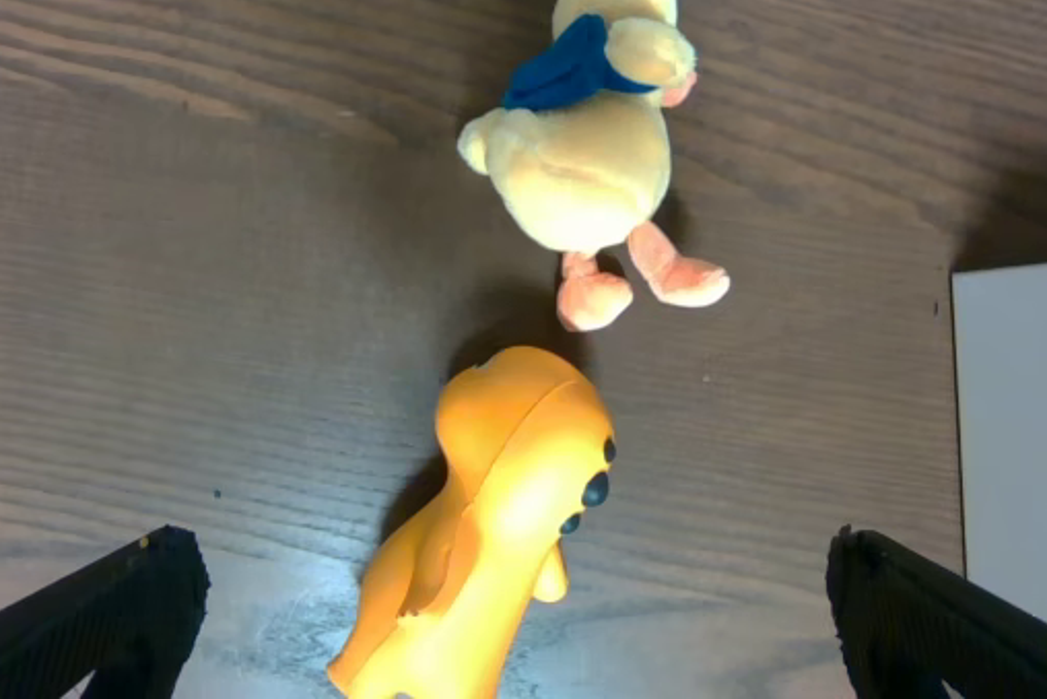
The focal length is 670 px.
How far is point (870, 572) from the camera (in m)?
0.082
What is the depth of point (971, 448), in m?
0.308
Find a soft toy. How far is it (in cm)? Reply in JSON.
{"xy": [571, 143], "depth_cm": 23.1}
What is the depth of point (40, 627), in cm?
6.7
